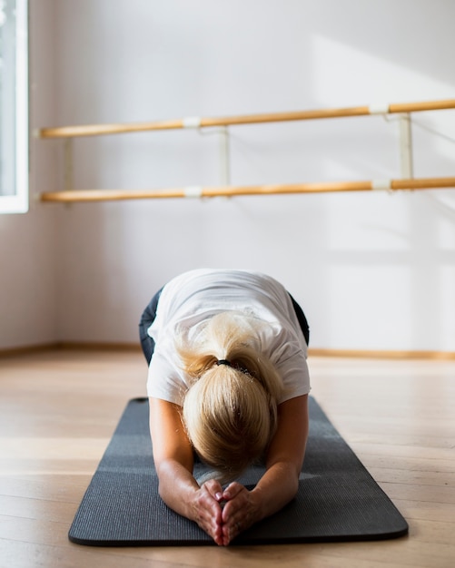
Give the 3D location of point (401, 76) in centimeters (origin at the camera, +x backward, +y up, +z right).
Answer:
(-320, 99, 83)

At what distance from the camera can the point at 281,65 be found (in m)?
3.37

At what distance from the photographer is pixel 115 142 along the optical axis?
3.64 meters

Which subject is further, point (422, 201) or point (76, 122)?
point (76, 122)

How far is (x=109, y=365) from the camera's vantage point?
3.07m

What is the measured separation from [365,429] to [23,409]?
3.48 feet

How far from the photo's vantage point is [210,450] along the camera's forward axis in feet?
3.56

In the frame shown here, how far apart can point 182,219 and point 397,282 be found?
1147 mm

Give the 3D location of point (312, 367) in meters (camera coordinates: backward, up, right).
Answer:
(-2.92, -0.36, 0.37)

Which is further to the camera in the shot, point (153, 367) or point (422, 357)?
point (422, 357)

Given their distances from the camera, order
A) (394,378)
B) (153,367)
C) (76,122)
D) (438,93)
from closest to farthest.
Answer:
(153,367), (394,378), (438,93), (76,122)

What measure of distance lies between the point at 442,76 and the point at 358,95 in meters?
0.39

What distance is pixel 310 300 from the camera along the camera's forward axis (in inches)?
131

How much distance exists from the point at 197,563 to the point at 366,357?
238 cm

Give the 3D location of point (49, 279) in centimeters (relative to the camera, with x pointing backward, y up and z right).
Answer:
(-373, 3, -99)

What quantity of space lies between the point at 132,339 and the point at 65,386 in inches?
43.8

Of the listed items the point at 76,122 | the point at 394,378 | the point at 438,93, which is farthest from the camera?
the point at 76,122

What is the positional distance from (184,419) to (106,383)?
1497 millimetres

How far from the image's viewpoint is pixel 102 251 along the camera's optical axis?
12.1ft

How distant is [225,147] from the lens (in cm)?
335

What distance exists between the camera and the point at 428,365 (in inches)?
116

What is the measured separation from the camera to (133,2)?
3596 mm

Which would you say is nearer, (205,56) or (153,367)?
(153,367)
